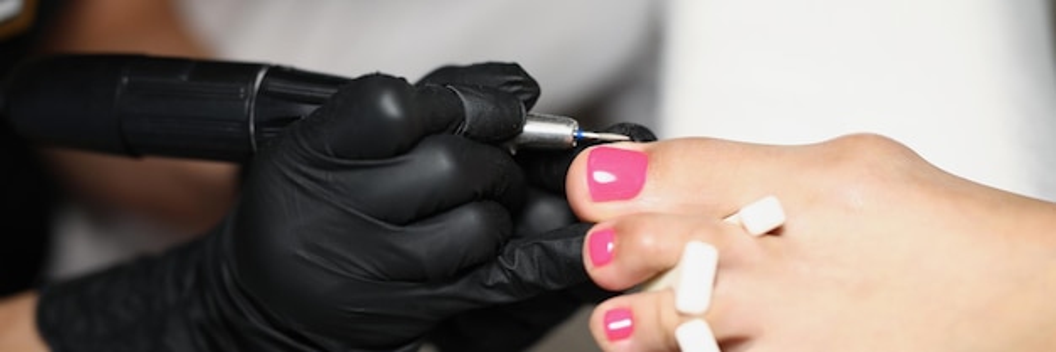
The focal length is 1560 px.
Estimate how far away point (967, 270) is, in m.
0.359
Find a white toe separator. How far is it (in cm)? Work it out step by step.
Pixel: (748, 219)
Edges: (643, 290), (780, 202)
Size in the image = √((780 − 643)² + (290 − 202)²) = 163 px
Physical size ≈ 3.8 cm
Distance from the camera = focal length × physical size ÷ size in the image = 1560 × 3.8 ÷ 163 = 36.4 cm
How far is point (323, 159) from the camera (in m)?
0.388
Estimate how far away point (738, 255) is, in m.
0.367
